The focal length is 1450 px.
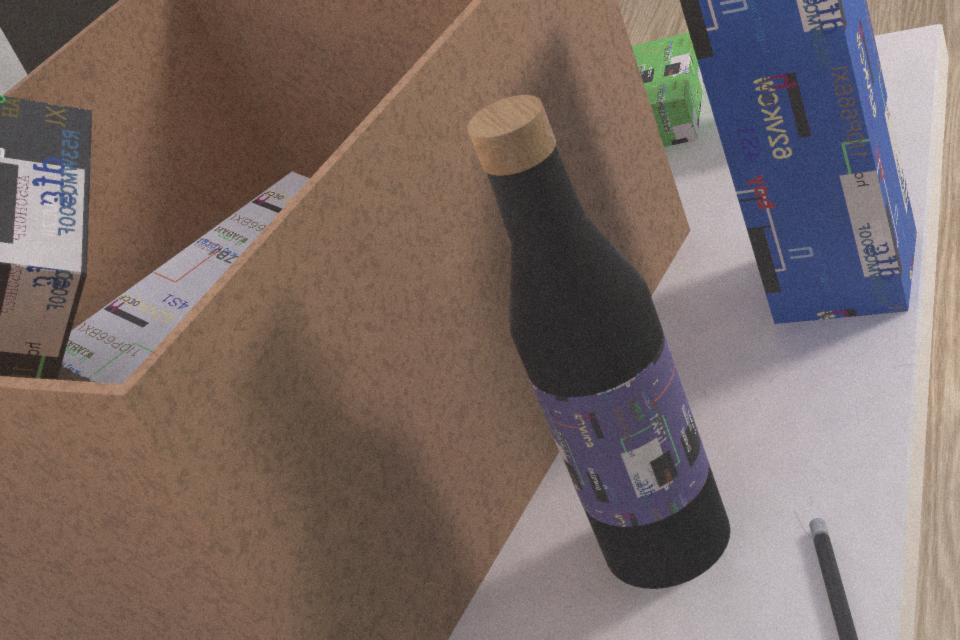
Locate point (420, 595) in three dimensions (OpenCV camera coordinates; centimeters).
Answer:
(-2.7, 12.4, 65.3)

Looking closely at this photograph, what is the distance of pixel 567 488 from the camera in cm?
72.7

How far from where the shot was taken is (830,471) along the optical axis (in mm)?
673

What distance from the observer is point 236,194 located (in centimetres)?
97.2

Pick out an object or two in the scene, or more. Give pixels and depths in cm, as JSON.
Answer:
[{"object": "bottle", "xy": [599, 363], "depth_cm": 58.1}]

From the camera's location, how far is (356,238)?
0.609 m

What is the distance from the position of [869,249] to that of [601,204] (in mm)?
144

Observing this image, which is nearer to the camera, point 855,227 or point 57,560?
point 57,560

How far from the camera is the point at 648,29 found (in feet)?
8.817

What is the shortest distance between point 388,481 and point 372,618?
0.193 feet

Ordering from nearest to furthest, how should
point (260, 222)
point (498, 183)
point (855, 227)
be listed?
point (498, 183) < point (855, 227) < point (260, 222)

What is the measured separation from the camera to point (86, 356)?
2.544ft

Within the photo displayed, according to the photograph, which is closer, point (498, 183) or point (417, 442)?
point (498, 183)

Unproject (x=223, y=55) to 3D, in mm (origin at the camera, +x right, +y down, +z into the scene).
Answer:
(-169, -174, 955)

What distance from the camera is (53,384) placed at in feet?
1.734

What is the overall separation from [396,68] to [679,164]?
0.642ft

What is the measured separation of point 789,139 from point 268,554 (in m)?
0.322

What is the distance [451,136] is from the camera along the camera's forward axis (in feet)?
2.184
